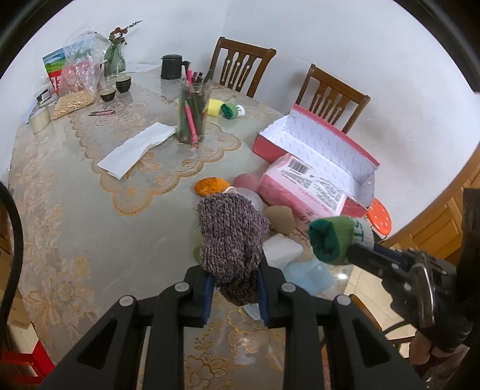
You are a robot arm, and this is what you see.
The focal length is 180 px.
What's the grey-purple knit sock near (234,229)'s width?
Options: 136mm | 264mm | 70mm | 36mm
36mm
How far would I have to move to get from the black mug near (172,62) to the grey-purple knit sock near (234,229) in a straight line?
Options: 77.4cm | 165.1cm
77.4cm
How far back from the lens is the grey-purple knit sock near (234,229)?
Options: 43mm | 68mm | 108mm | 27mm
108mm
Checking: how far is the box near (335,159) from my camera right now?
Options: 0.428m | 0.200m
0.428m
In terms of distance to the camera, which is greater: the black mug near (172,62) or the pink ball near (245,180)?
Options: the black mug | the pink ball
the black mug
